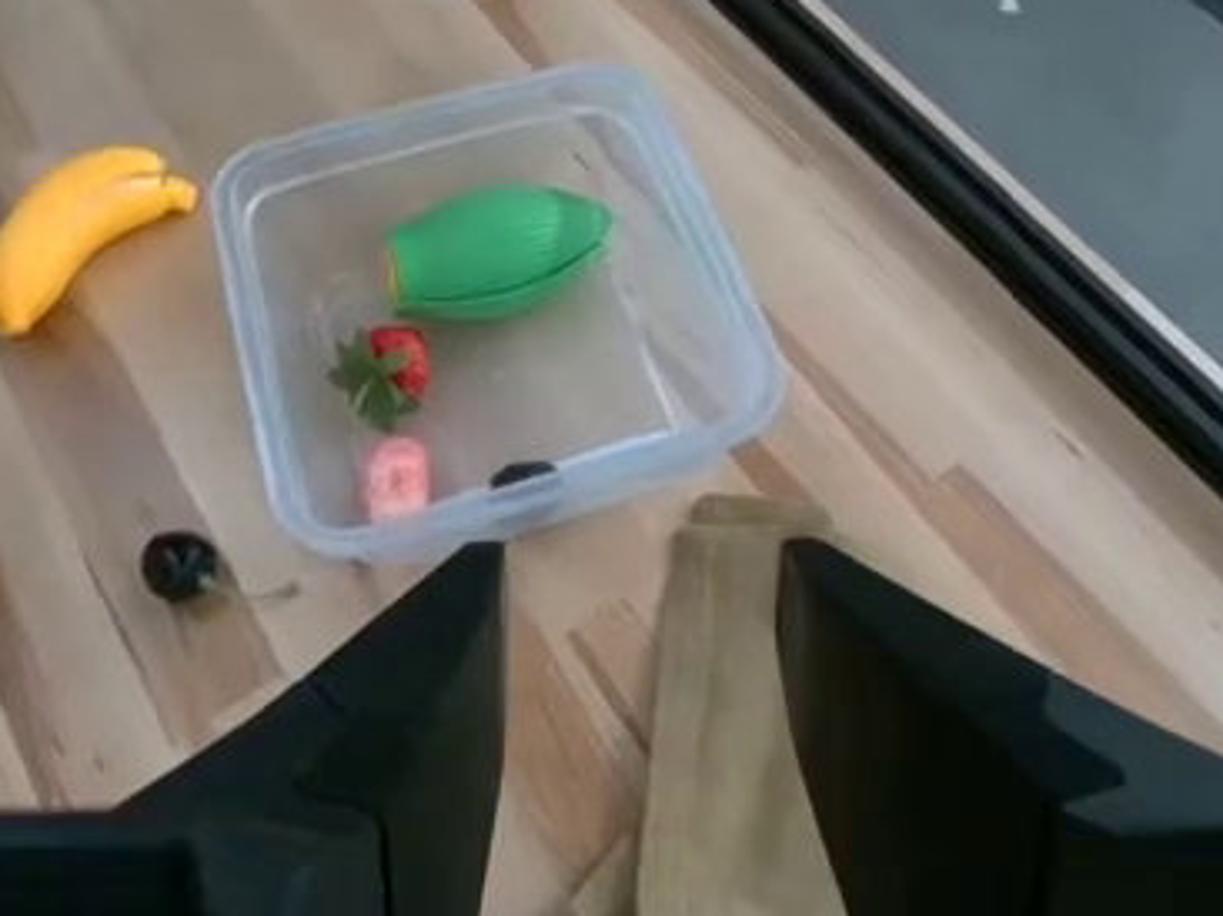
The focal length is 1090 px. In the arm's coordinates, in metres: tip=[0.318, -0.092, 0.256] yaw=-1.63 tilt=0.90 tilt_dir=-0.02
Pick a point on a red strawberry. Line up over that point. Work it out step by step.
Red strawberry: pixel (392, 369)
Spot straight below the gripper: (619, 896)
Gap right in the picture ≈ -0.078 m
Gap up in the picture ≈ 0.171 m
Picture right, in the arm's axes = (cos(yaw), sin(yaw)) = (cos(-1.63), sin(-1.63)) = (-0.059, -0.998)
Picture up, in the arm's axes = (-sin(yaw), cos(yaw)) = (0.998, -0.059)
Move = gap right × picture right + gap up × picture up = -0.078 × (-0.059, -0.998) + 0.171 × (0.998, -0.059) = (0.175, 0.068) m
New position = tip + move = (0.318, -0.092) + (0.175, 0.068) = (0.493, -0.024) m
Distance to move = √(0.175² + 0.068²) = 0.188 m
Lined up before the move (within 0.02 m)? 0.188 ≥ 0.02, so no
